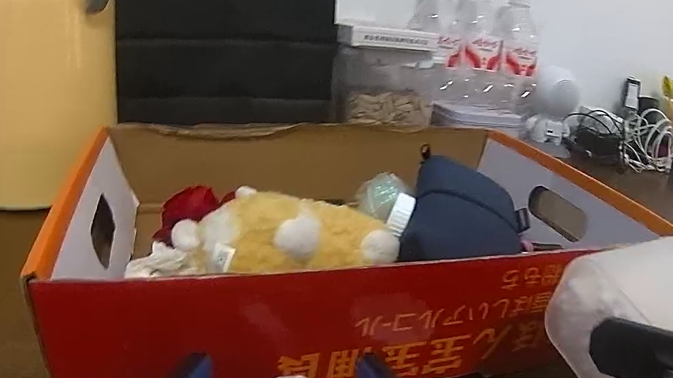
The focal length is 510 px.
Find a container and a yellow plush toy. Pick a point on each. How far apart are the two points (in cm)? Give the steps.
Container: pixel (641, 307), depth ≈ 13.7 cm
Yellow plush toy: pixel (289, 233), depth ≈ 20.2 cm
Difference in the image plane ≈ 11.9 cm
Depth difference = 20.2 − 13.7 = 6.5 cm
Straight-line distance = √(difference in the image plane² + depth difference²) = √(11.9² + 6.5²) = 13.6 cm
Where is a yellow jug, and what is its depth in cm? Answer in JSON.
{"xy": [38, 56], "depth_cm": 33.3}
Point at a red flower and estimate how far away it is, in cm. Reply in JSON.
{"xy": [190, 203], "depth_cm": 30.2}
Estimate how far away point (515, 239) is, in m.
0.25
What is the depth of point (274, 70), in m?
0.51
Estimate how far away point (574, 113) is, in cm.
65.0
